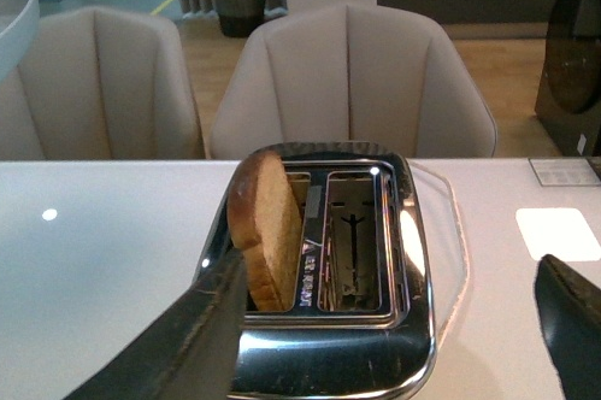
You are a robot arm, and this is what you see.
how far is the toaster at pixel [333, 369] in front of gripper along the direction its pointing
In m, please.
Along the tool axis, the toaster at pixel [333, 369] sits beyond the tool tip by 0.09 m.

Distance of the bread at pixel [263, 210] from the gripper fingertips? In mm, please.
The bread at pixel [263, 210] sits 230 mm from the gripper's fingertips.

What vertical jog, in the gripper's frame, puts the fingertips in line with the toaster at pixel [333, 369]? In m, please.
For the arm to point straight at the toaster at pixel [333, 369], its up/down shift in gripper coordinates is 0.15 m down.

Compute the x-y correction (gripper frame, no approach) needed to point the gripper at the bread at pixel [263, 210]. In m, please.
In the gripper frame, pointing the fingers straight at the bread at pixel [263, 210] calls for a shift of 0.07 m left and 0.12 m down.

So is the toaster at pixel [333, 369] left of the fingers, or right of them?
With respect to the fingers, the toaster at pixel [333, 369] is located on the left.

